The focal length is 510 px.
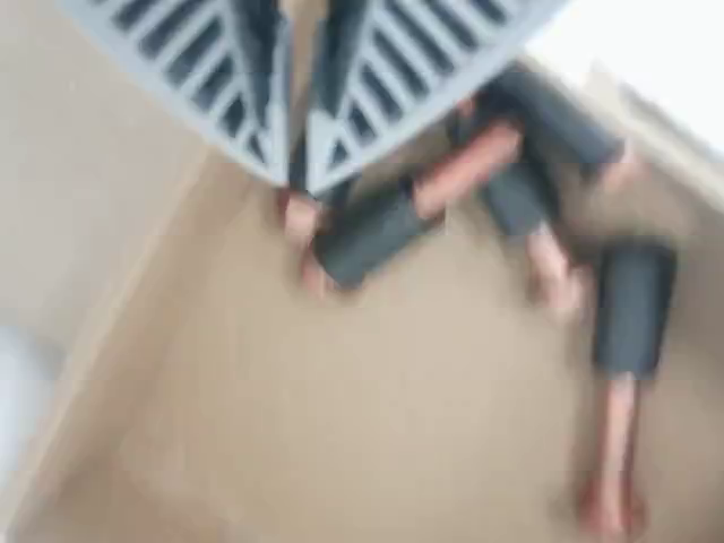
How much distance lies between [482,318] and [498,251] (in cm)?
3.0

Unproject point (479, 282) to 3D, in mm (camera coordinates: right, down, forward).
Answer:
(54, 8, 224)

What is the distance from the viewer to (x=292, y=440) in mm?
234

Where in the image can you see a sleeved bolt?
(368, 232)

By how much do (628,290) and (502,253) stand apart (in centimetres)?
5.0

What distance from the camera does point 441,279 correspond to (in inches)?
8.93

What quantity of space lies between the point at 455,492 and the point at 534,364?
67 millimetres

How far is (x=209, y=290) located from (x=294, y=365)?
5.3 cm

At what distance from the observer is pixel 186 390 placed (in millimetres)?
240

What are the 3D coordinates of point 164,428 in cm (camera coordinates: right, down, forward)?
(-8.9, 7.7, 24.0)

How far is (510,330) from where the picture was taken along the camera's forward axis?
0.731 ft

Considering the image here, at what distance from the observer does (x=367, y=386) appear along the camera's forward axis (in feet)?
0.761

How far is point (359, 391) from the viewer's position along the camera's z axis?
0.232 m

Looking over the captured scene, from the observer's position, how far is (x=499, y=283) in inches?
8.77

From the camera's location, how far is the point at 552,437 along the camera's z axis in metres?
0.222
